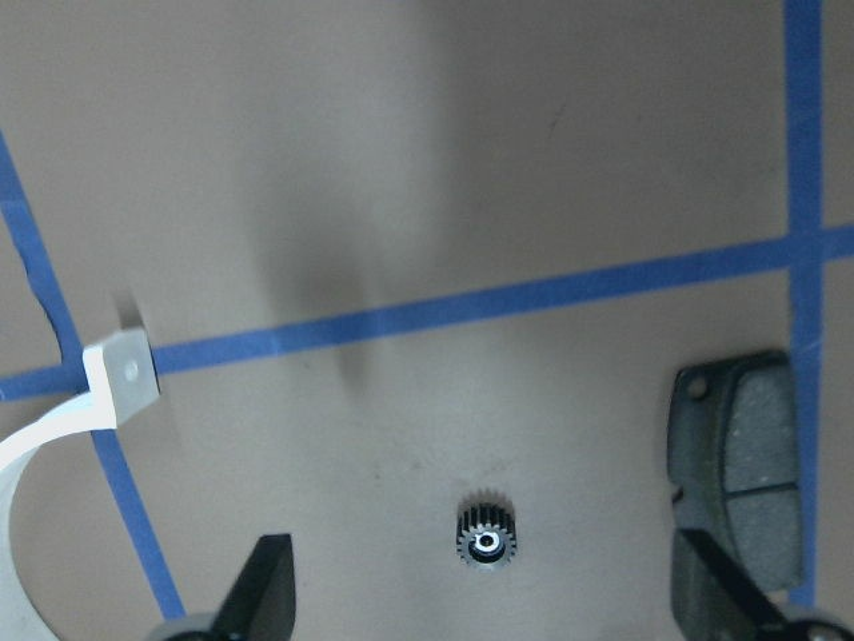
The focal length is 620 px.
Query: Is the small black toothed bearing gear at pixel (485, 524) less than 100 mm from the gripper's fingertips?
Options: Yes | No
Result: Yes
